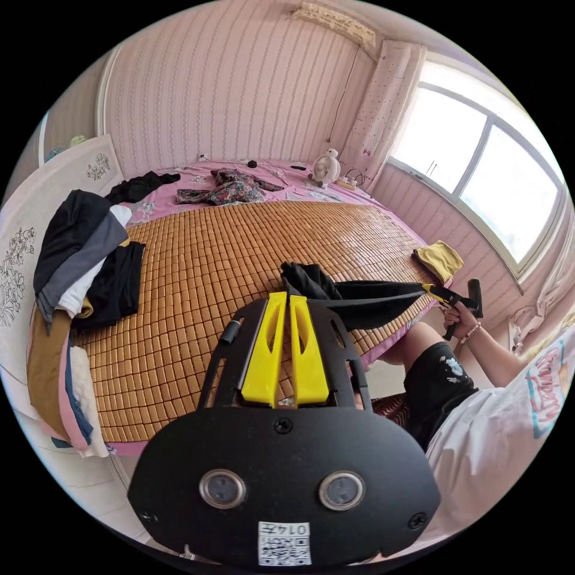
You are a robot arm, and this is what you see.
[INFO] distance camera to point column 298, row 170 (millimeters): 1316
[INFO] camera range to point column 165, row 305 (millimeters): 380
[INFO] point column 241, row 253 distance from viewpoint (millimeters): 548
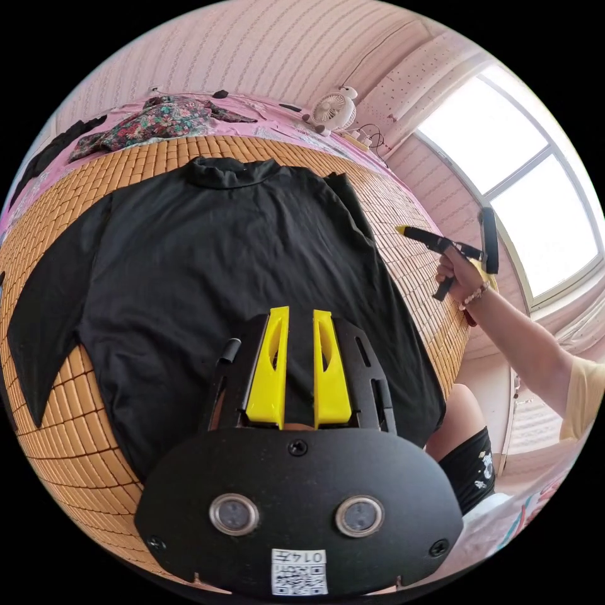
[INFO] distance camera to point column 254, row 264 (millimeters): 209
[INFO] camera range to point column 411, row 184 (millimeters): 1156
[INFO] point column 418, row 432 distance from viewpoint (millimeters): 224
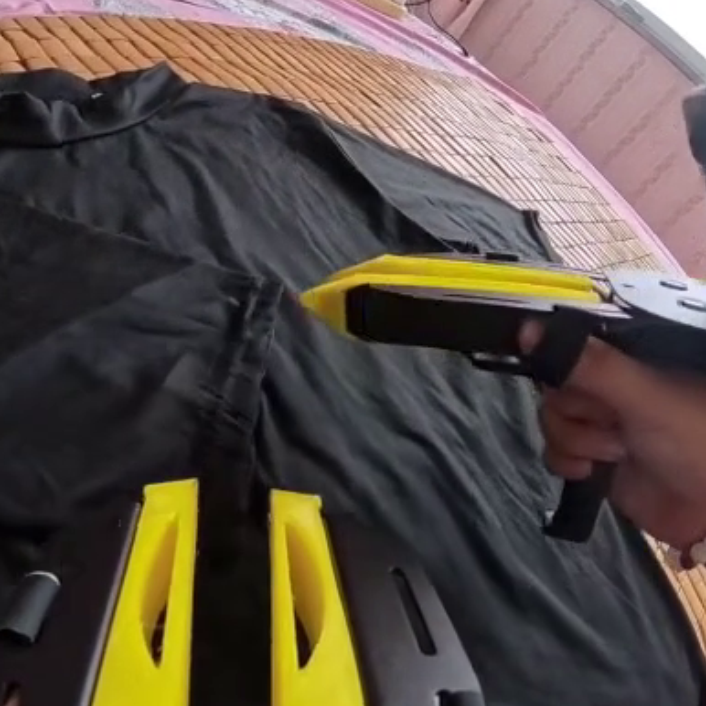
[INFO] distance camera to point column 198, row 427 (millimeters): 208
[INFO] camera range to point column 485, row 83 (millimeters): 1048
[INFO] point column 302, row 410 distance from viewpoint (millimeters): 248
